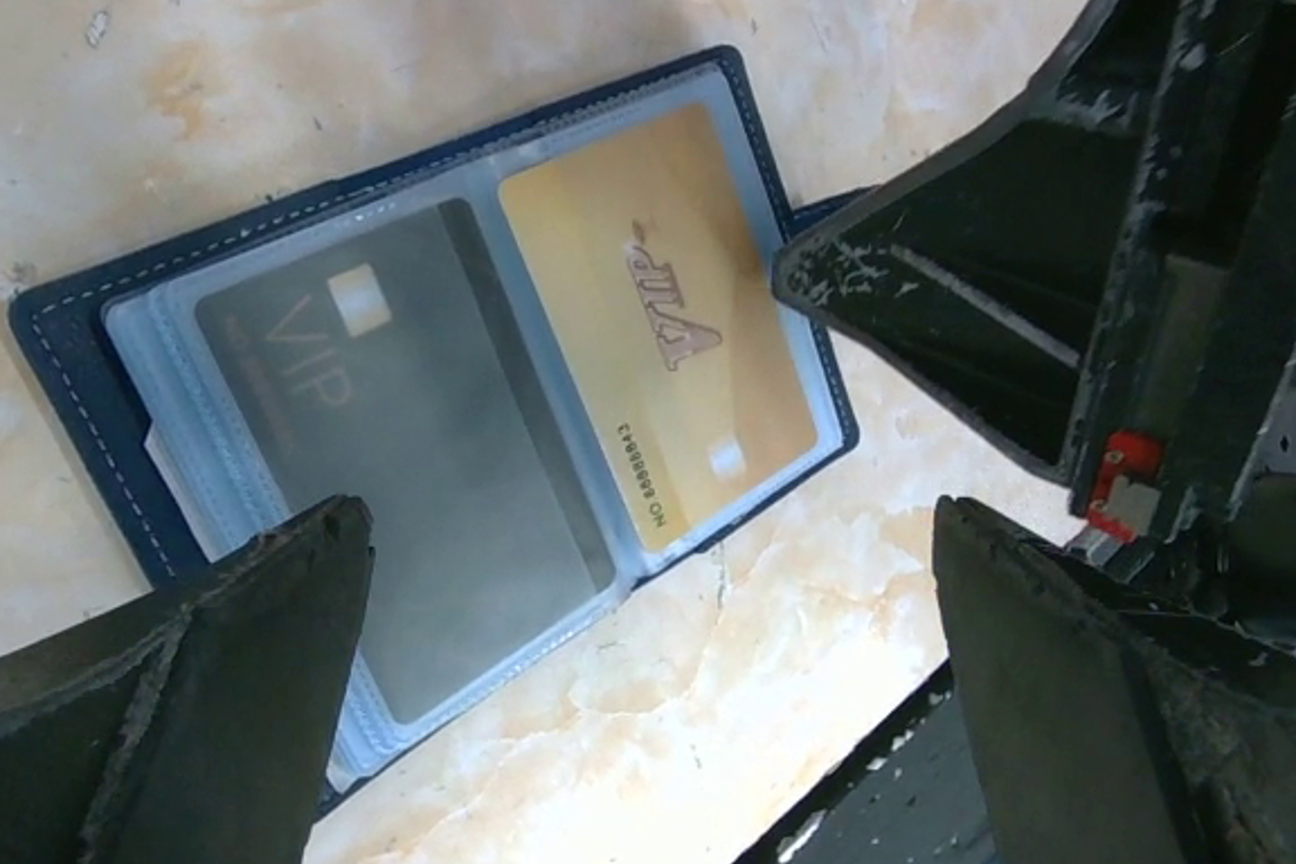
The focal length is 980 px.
If a horizontal line sweeps up the photo from its bottom edge, which would it touch first, the tan-gold card near (622,210) or the black VIP card near (363,340)?
The black VIP card
Sweeping across the picture rightward, which of the tan-gold card near (622,210) or the black VIP card near (363,340) gets touched first?
The black VIP card
A scan reads the image's pixels row by row starting from the top. Which does it reach first, the tan-gold card near (622,210) or the black VIP card near (363,340)?
The tan-gold card
In the camera's image, would moving the tan-gold card near (622,210) straight to the right head it toward the black VIP card near (363,340)?
No
